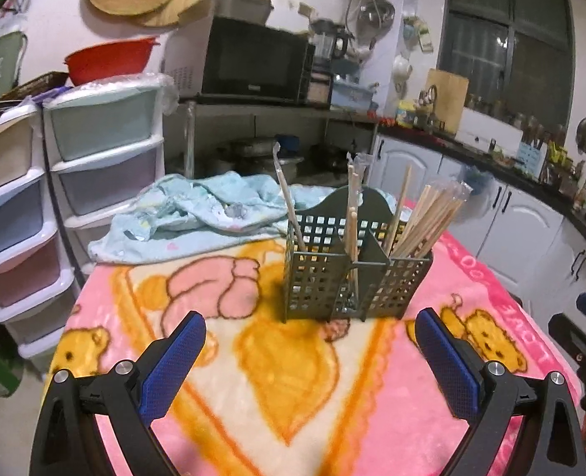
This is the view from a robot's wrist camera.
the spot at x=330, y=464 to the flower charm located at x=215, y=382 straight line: can't see any flower charm
the spot at x=168, y=262 depth from viewpoint: 14.9 in
dist the green utensil caddy located at x=349, y=272 to the spot at x=240, y=256: 7.8 in
distance camera to the crumpled pale-blue cloth located at x=207, y=213: 18.3 in
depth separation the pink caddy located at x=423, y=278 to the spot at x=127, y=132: no pink caddy visible
depth reading for the spot at x=404, y=51: 55.5 in
pixel of the pink blanket: x=391, y=439
